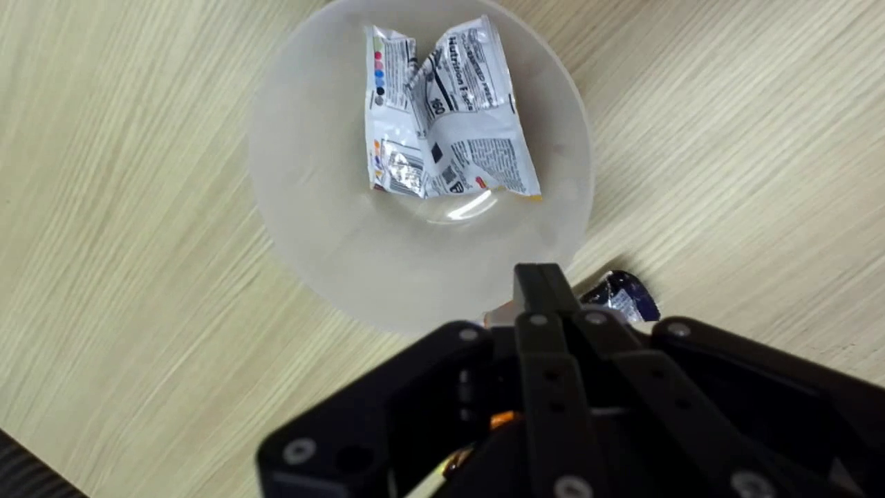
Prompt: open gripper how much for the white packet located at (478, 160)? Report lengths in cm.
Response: 6

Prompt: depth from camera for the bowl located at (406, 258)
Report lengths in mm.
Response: 378

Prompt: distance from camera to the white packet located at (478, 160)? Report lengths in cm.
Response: 33

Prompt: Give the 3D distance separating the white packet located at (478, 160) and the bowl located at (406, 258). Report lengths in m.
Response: 0.09

